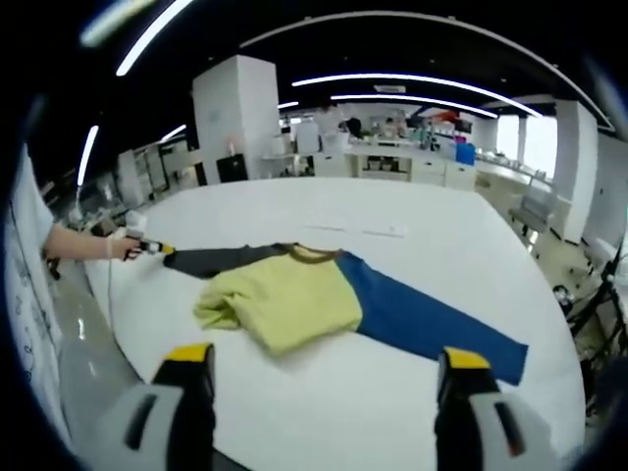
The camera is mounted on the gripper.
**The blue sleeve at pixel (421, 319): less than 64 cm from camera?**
Yes

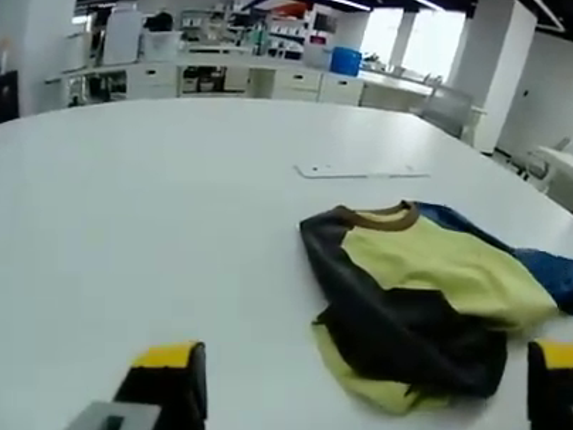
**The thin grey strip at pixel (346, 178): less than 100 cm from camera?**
Yes

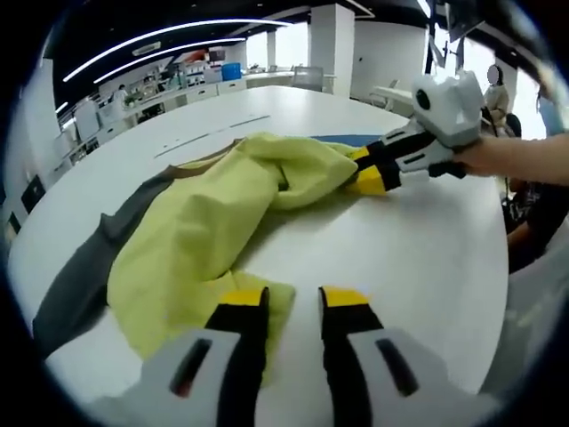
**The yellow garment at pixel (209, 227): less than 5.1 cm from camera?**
No

